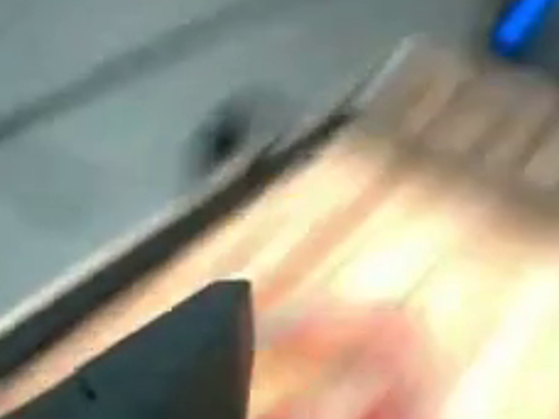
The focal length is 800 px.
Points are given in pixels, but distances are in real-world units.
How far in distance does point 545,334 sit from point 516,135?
290mm

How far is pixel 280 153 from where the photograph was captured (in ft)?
2.496

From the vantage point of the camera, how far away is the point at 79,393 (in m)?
0.076

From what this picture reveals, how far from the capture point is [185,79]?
238.5cm

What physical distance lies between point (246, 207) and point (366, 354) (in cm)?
19.6

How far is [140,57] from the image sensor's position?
2448 millimetres

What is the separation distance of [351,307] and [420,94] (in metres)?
0.359

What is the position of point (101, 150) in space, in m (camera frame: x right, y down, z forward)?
(-0.451, -0.153, 2.067)

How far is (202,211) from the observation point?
675 mm

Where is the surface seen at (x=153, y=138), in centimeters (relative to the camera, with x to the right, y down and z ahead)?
(-32.9, -19.0, 211.9)

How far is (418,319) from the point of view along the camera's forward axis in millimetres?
602

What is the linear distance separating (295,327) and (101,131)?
165.5cm

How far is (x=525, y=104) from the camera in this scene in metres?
0.882

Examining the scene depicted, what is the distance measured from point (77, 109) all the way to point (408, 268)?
5.672ft

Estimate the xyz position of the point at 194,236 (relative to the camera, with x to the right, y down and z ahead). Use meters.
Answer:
(-0.067, 0.021, 0.649)

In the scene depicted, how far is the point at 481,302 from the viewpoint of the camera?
622 mm

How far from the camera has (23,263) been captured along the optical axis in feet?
5.652
